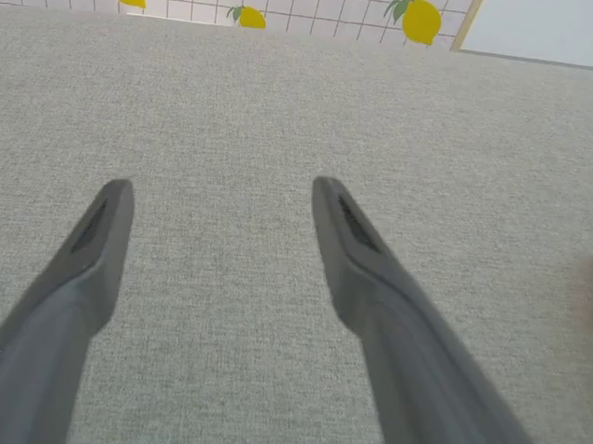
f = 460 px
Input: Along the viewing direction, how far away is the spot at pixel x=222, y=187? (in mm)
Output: About 238 mm
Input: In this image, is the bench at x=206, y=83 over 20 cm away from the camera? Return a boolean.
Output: True
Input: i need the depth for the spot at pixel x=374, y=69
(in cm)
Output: About 37.6 cm
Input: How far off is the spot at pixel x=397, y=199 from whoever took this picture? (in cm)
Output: About 25.9 cm
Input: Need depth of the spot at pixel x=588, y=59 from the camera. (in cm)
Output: About 122.9 cm
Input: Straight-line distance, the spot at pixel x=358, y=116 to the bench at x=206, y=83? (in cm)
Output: About 10.6 cm
